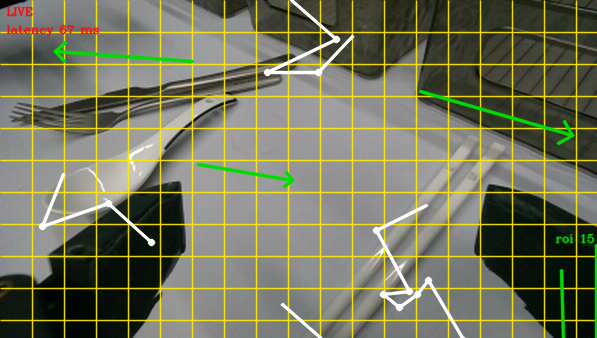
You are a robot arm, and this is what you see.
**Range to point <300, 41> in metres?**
0.263 m

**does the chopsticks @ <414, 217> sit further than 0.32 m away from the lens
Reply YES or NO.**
NO

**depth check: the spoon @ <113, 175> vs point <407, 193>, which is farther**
the spoon @ <113, 175>

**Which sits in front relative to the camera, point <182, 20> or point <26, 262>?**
point <26, 262>

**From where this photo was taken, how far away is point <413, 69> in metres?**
0.236 m

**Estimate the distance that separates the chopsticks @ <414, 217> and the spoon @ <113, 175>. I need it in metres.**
0.183 m

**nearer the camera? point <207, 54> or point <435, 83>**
point <435, 83>

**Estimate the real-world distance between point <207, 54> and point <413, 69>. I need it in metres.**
0.184 m

